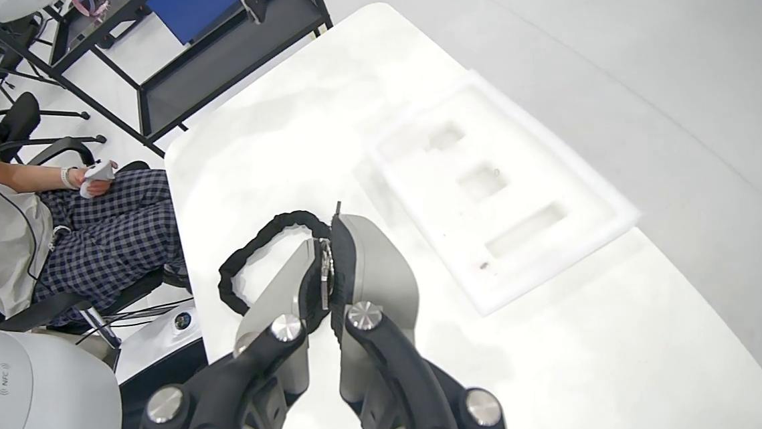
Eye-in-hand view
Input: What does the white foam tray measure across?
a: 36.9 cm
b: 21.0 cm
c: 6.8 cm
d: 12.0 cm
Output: b
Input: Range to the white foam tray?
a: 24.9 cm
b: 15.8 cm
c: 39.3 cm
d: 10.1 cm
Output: c
